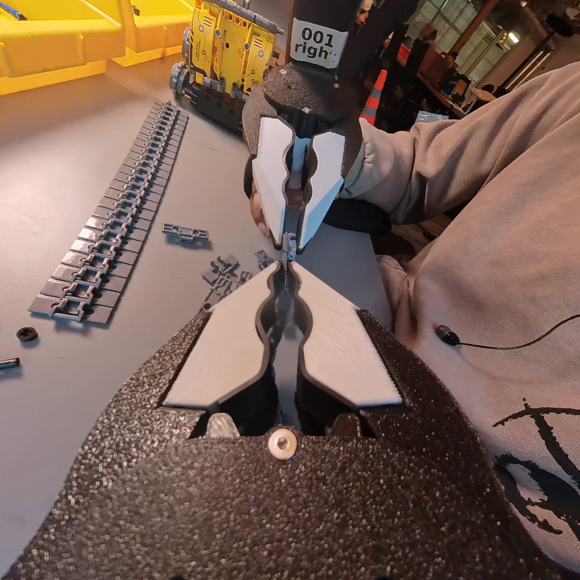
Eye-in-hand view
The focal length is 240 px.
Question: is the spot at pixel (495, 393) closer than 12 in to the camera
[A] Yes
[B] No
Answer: [A] Yes

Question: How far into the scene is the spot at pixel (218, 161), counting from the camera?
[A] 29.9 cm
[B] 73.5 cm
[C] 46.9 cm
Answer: [A] 29.9 cm

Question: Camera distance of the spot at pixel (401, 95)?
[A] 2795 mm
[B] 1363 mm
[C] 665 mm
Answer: [A] 2795 mm

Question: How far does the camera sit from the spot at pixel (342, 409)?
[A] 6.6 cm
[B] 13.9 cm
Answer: [A] 6.6 cm

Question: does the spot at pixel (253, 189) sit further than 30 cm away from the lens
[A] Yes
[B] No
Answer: [B] No

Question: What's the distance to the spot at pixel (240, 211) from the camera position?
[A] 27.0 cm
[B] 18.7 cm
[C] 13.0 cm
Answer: [A] 27.0 cm

